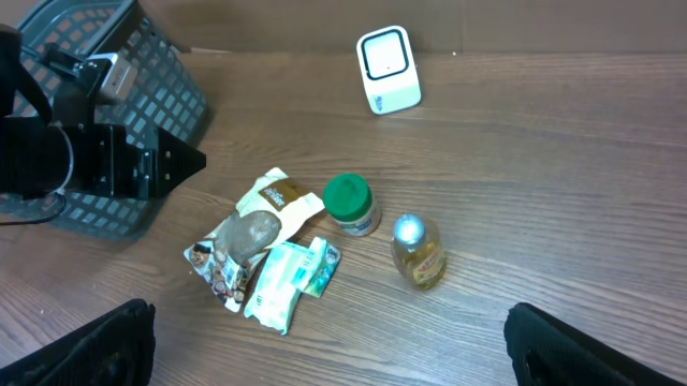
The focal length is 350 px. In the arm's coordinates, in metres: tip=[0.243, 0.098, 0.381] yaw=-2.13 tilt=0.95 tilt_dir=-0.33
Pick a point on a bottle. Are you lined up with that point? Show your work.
Bottle: at (419, 253)
Spot straight below the gripper: (435, 363)
Offset right in the picture ≈ 0.003 m
Offset up in the picture ≈ 0.101 m
Picture right, in the arm's axes = (cos(yaw), sin(yaw)) = (cos(-2.13), sin(-2.13)) = (-0.531, -0.848)
Picture up, in the arm's axes = (-sin(yaw), cos(yaw)) = (0.848, -0.531)
Move = offset right * picture right + offset up * picture up = 0.003 * (-0.531, -0.848) + 0.101 * (0.848, -0.531) = (0.084, -0.056) m
Goal = tip + move = (0.243, 0.098) + (0.084, -0.056) = (0.327, 0.042) m
Length of the move = sqrt(0.084^2 + (-0.056)^2) = 0.101 m
Lined up (within 0.02 m)? 0.101 >= 0.02, so no
